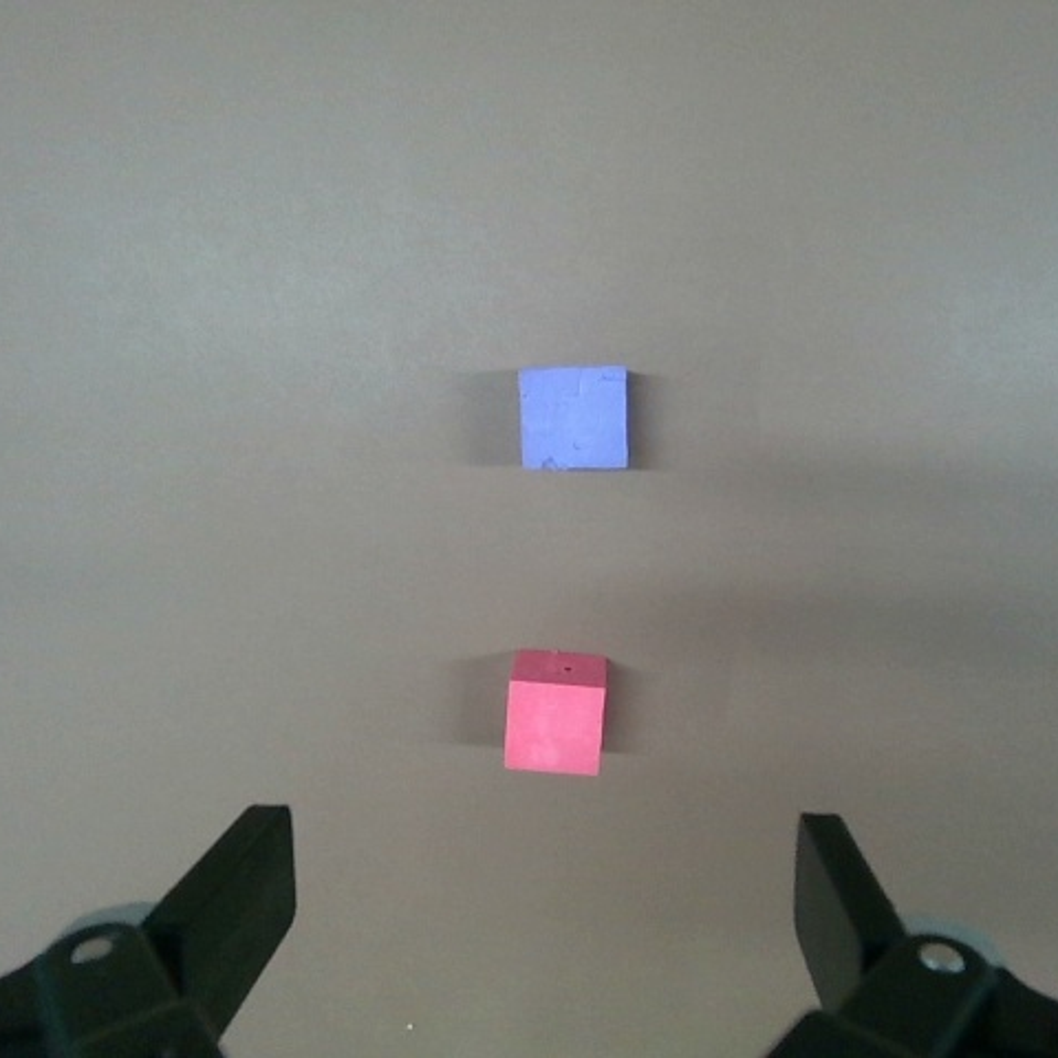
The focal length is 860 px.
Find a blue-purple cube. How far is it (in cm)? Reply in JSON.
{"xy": [571, 406], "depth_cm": 49.3}
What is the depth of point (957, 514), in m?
0.569
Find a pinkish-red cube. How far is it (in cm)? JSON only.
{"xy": [556, 688], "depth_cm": 52.8}
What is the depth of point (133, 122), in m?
0.518
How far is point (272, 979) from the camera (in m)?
0.630
